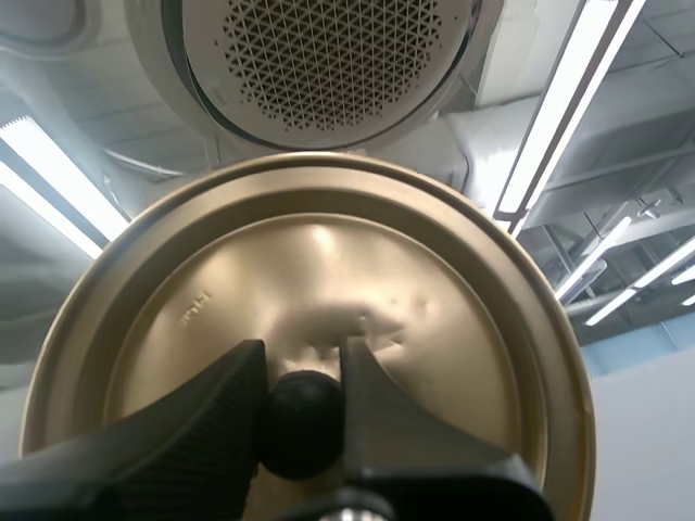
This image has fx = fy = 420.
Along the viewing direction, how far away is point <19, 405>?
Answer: 3.84 meters
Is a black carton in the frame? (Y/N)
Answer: N
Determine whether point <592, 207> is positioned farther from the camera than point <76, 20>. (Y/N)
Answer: Y
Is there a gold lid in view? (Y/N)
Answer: Y
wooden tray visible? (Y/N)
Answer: N
